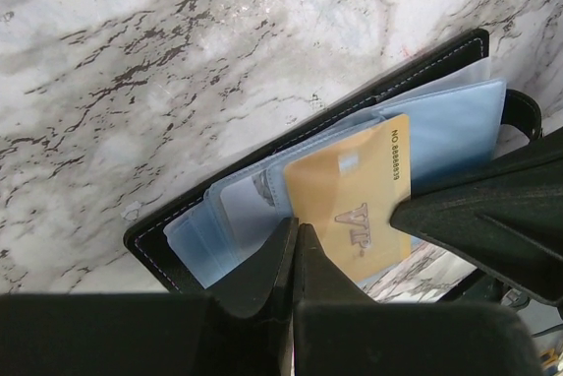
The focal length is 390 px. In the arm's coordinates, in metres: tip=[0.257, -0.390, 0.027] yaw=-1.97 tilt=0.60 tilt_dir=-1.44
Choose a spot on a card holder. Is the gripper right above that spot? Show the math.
Card holder: at (145, 240)
Spot straight below the gripper: (282, 217)
Offset right in the image ≈ -0.051 m
Offset up in the image ≈ 0.010 m (as if seen from straight overhead; perspective puts the point's pixel below the landing spot)
Image right, in the arm's axes = (cos(yaw), sin(yaw)) = (cos(-1.97), sin(-1.97)) = (-0.389, -0.921)
Image up, in the arm's axes = (-sin(yaw), cos(yaw)) = (0.921, -0.389)
Move = offset right · image right + offset up · image up = -0.051 · (-0.389, -0.921) + 0.010 · (0.921, -0.389) = (0.029, 0.043) m
Goal = tip + move = (0.257, -0.390) + (0.029, 0.043) = (0.286, -0.347) m
Distance to move = √(0.029² + 0.043²) = 0.052 m
Lined up (within 0.02 m)? 0.052 ≥ 0.02, so no
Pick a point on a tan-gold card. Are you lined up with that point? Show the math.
Tan-gold card: at (346, 188)
Spot straight below the gripper: (282, 217)
Offset right in the image ≈ 0.025 m
Offset up in the image ≈ 0.010 m
Image right, in the arm's axes = (cos(yaw), sin(yaw)) = (cos(-1.97), sin(-1.97)) = (-0.389, -0.921)
Image up, in the arm's axes = (-sin(yaw), cos(yaw)) = (0.921, -0.389)
Move = offset right · image right + offset up · image up = 0.025 · (-0.389, -0.921) + 0.010 · (0.921, -0.389) = (-0.001, -0.027) m
Goal = tip + move = (0.257, -0.390) + (-0.001, -0.027) = (0.256, -0.417) m
Distance to move = √((-0.001)² + (-0.027)²) = 0.027 m
Lined up (within 0.02 m)? 0.027 ≥ 0.02, so no
